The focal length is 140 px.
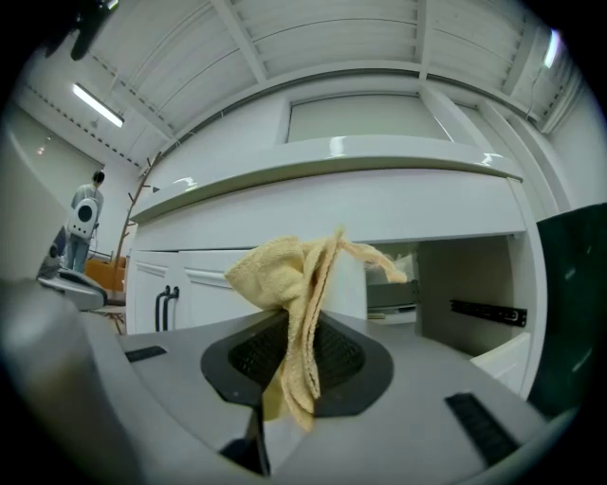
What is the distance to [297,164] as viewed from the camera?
6.50 inches

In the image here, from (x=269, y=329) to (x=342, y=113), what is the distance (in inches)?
68.00

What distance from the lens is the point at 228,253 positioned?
17.9cm

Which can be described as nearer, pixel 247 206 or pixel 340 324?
pixel 340 324

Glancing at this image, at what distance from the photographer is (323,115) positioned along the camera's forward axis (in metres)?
1.18

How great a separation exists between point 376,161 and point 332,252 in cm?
13.2

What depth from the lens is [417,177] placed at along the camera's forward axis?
5.47 inches

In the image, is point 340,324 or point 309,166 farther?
point 309,166

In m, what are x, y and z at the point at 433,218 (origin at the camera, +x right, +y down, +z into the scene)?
(0.143, -0.023, 0.124)

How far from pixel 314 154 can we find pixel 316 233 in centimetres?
9.9

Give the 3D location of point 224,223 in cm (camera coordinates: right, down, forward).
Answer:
(-11.6, -2.4, 19.5)

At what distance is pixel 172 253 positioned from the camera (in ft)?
0.72

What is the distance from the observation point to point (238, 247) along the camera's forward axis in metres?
0.18

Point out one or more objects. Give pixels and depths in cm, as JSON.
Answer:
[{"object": "cloth", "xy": [285, 276], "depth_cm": 9.8}]

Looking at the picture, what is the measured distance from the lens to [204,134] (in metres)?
1.52

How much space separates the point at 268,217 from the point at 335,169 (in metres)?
0.10

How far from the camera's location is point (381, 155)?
143 mm
